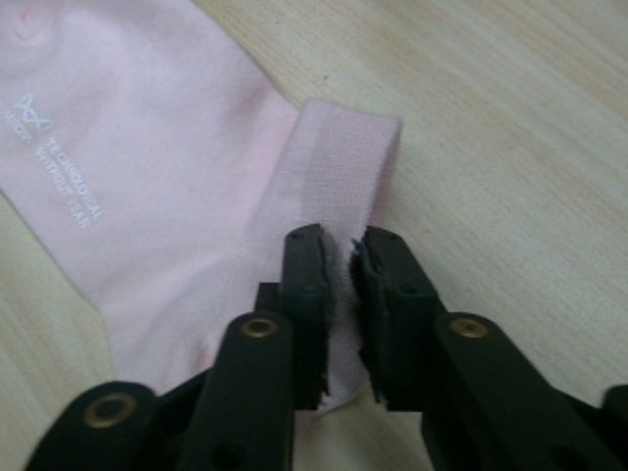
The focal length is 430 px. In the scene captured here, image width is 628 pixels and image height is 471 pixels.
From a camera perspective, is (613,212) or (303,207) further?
(613,212)

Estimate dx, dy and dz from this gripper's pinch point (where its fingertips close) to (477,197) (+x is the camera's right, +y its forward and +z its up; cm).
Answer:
(3.9, 0.5, 1.7)

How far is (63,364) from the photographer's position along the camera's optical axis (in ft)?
0.38

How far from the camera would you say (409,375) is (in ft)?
0.24

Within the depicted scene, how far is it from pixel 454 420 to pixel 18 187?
134mm

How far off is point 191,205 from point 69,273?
0.161ft

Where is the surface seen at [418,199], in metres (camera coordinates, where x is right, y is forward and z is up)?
(0.029, 0.118, 0.010)

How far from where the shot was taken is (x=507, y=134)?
121 millimetres

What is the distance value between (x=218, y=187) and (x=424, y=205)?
0.06 m

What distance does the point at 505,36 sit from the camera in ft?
0.42

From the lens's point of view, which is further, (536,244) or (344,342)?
(536,244)

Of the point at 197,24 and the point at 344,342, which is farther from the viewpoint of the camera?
the point at 197,24

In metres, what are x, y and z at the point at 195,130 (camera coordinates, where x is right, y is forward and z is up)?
(-0.030, 0.106, 0.026)

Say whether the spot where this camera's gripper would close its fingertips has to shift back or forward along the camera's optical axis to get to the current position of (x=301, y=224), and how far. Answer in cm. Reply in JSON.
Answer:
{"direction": "back", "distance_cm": 1.9}

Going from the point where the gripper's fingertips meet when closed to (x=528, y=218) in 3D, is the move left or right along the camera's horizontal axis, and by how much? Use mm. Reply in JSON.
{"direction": "right", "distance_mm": 51}

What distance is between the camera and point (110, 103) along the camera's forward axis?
0.416ft

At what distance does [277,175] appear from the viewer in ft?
0.32

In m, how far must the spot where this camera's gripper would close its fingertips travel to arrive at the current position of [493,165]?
0.05

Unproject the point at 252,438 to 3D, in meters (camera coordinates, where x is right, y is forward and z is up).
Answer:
(-0.007, 0.049, -0.023)

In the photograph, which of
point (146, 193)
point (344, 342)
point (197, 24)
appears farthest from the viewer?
point (197, 24)

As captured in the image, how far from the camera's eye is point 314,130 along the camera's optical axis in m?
0.10

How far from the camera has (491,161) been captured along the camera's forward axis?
11.9 cm

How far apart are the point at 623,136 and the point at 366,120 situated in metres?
0.08

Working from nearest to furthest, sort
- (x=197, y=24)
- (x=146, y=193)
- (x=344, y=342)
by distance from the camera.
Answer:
(x=344, y=342)
(x=146, y=193)
(x=197, y=24)

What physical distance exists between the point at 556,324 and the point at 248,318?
0.268ft

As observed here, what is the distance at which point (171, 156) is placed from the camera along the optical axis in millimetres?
112
